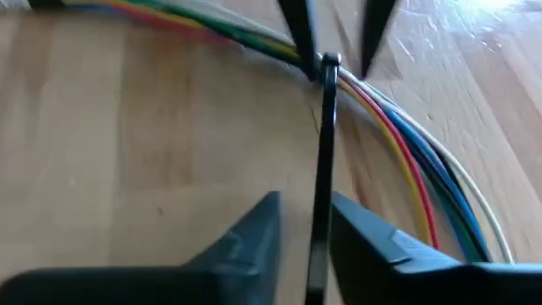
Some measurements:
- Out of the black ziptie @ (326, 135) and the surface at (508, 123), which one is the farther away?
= surface at (508, 123)
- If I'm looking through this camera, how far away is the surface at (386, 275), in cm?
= 6.0
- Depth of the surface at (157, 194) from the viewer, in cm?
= 11.0
